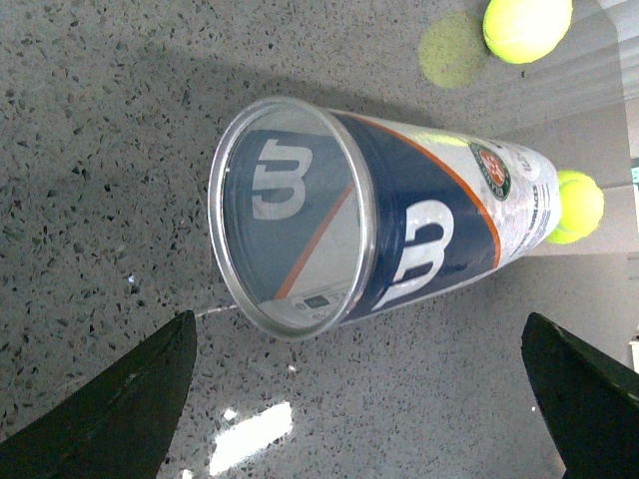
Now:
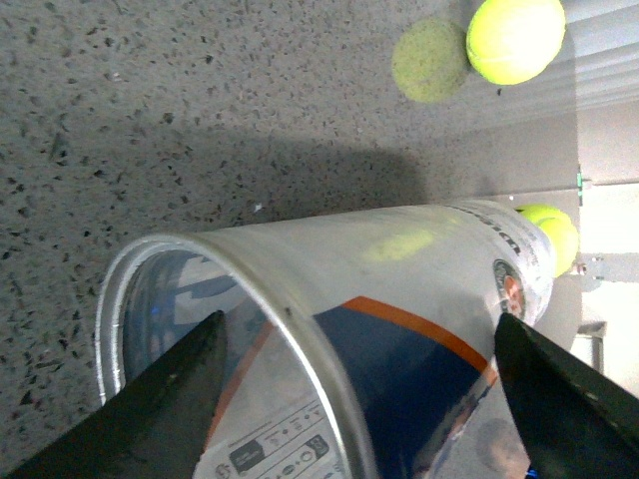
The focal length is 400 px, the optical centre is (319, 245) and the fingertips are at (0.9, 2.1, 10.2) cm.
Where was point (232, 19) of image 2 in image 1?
[284, 18]
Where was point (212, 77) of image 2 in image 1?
[273, 57]
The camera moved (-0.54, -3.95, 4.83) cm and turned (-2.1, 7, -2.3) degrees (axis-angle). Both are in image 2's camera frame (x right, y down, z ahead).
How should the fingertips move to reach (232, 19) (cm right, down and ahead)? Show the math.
Same point in image 1: (284, 18)
Lens distortion: small
Corrected for the turn = (284, 18) rotated by (2.1, -7, 2.3) degrees = (243, -8)
Disparity in y = -8 - 19 = -27 px
Pixels from centre = -8 - 245 = -253 px
Depth = (focal length * move down - pixels from centre * move ahead) / disparity = (400 * (-3.95) - (-253) * 4.83) / (-27) = (-1580 - (-1221.99)) / (-27) = -358.01 / (-27) = 13.3 cm
Right of the camera = (x - centre x) * depth / focal length = (232 - 319) * 13.3 / 400 = -2.9 cm
Down from the camera = (y - centre y) * depth / focal length = (19 - 245) * 13.3 / 400 = -7.5 cm
From the fingertips = (right, down, depth) - fingertips = (-2.9, -7.5, 13.3) - (0.9, 2.1, 10.2) = (-3.8, -9.6, 3.1) cm
Is that point where the fingertips would close? no
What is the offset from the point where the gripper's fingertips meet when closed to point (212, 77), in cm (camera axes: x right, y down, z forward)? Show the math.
Same point in image 1: (273, 57)
Lens distortion: small
Corrected for the turn = (273, 57) rotated by (2.1, -7, 2.3) degrees = (229, 32)
Disparity in y = 32 - 77 = -45 px
Pixels from centre = 32 - 245 = -213 px
Depth = (focal length * move down - pixels from centre * move ahead) / disparity = (400 * (-3.95) - (-213) * 4.83) / (-45) = (-1580 - (-1028.79)) / (-45) = -551.21 / (-45) = 12.2 cm
Right of the camera = (x - centre x) * depth / focal length = (212 - 319) * 12.2 / 400 = -3.3 cm
Down from the camera = (y - centre y) * depth / focal length = (77 - 245) * 12.2 / 400 = -5.1 cm
From the fingertips = (right, down, depth) - fingertips = (-3.3, -5.1, 12.2) - (0.9, 2.1, 10.2) = (-4.2, -7.2, 2.0) cm
Is that point where the fingertips would close? no
